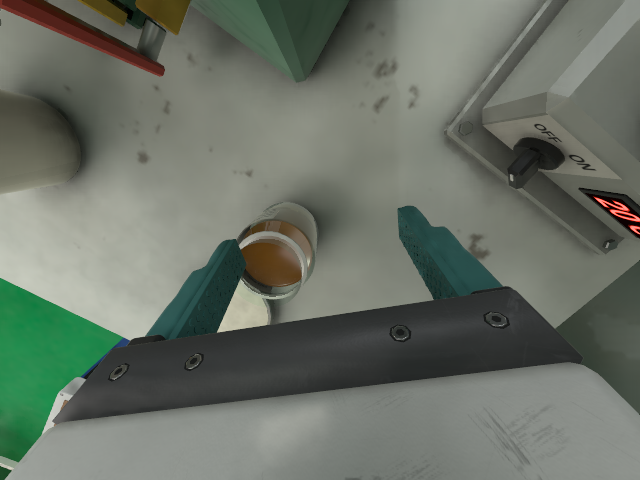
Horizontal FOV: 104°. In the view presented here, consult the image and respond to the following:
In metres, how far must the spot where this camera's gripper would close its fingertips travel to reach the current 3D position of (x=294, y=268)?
0.075

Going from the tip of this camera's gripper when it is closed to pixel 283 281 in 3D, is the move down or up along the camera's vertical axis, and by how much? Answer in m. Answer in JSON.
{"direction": "down", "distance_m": 0.039}

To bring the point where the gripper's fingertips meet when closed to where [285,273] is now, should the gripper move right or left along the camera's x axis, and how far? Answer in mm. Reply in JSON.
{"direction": "left", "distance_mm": 29}

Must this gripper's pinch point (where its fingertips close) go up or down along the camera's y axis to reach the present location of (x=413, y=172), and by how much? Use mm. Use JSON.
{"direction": "up", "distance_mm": 66}

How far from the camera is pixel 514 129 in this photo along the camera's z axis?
0.192m

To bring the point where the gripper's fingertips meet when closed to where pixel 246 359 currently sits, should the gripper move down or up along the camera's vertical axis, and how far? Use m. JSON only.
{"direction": "down", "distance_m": 0.030}

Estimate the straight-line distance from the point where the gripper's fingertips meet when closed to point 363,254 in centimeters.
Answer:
14.1

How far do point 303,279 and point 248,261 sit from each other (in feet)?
0.184

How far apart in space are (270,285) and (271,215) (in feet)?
0.211

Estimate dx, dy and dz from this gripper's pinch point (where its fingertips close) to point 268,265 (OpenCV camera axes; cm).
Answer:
(-4.3, 2.4, 6.6)

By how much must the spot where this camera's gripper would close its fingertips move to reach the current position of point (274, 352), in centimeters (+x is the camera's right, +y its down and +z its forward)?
(-0.9, 2.8, -9.3)

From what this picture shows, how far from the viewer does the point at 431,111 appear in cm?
23.2

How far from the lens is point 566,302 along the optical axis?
0.294 metres

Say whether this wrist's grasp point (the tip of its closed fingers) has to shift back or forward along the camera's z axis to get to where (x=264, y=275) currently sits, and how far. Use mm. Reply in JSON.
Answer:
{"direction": "forward", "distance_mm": 70}

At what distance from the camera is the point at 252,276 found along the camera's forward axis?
22.2cm

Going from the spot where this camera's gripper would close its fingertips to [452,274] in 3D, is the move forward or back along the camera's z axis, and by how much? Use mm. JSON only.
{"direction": "back", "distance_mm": 65}

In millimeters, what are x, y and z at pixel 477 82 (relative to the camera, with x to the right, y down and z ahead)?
(140, -140, 223)

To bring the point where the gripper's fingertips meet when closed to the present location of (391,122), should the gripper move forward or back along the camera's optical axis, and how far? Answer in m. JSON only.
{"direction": "forward", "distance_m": 0.083}

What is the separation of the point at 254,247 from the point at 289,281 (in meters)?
0.043

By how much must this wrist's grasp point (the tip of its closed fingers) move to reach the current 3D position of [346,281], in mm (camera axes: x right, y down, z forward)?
(33, 50, 142)
